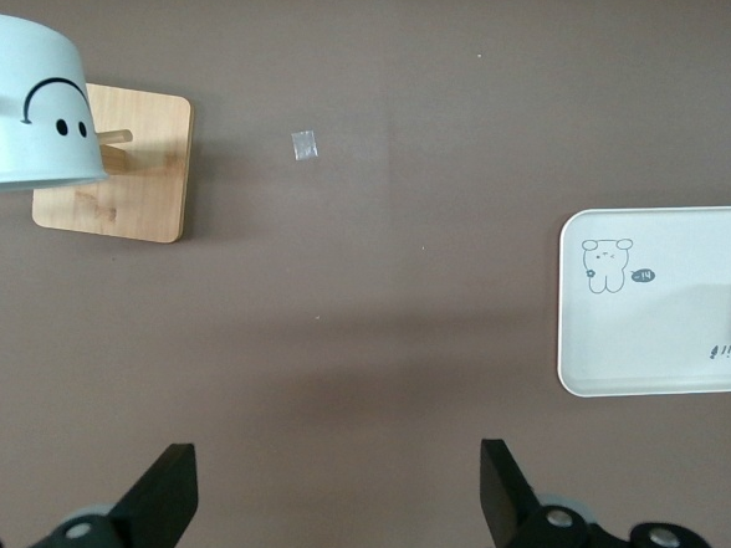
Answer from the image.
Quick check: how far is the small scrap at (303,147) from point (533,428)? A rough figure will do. 42 cm
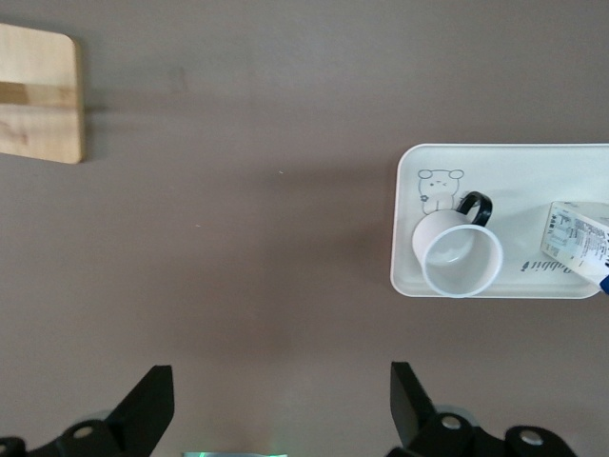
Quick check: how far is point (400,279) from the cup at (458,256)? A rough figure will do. 9 cm
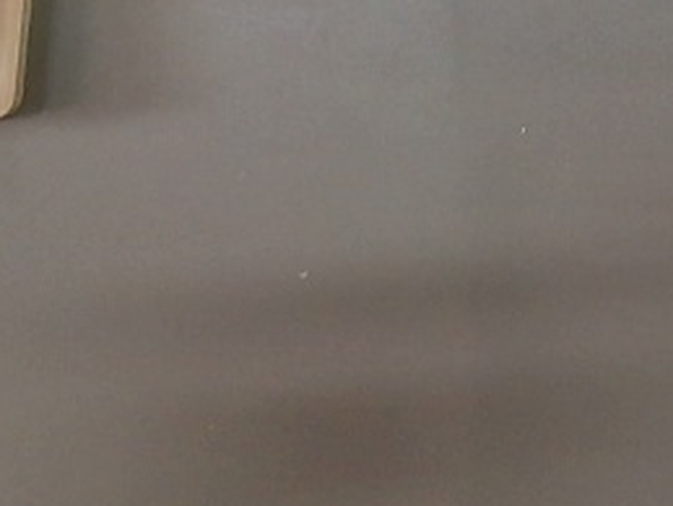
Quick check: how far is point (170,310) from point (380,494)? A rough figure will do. 16 cm
